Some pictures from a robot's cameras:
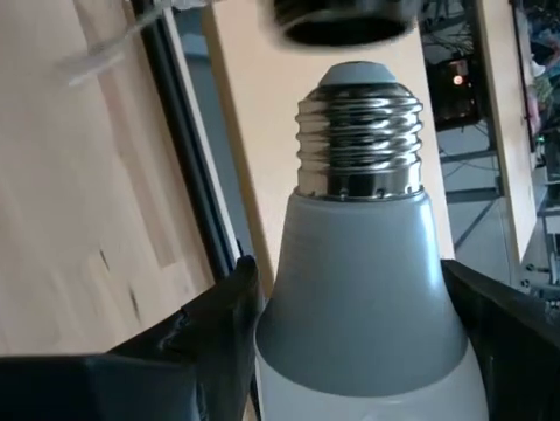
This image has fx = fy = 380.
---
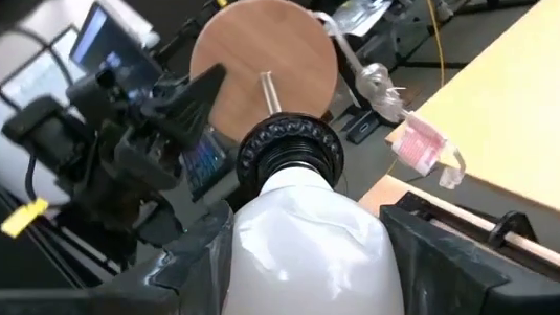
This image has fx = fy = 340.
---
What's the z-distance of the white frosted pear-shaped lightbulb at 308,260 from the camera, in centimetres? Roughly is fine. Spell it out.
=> nine centimetres
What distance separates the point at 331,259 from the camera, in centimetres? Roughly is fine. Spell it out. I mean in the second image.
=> nine centimetres
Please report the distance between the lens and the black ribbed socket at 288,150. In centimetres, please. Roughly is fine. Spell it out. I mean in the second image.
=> fifteen centimetres
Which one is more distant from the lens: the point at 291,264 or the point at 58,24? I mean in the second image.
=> the point at 58,24
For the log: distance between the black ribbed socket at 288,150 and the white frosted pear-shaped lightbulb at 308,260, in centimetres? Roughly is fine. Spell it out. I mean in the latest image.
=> six centimetres
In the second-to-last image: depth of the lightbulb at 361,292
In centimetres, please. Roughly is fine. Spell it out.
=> eight centimetres
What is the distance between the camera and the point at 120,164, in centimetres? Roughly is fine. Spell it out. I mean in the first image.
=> thirty-six centimetres
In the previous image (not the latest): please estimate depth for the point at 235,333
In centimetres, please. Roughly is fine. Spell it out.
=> eight centimetres
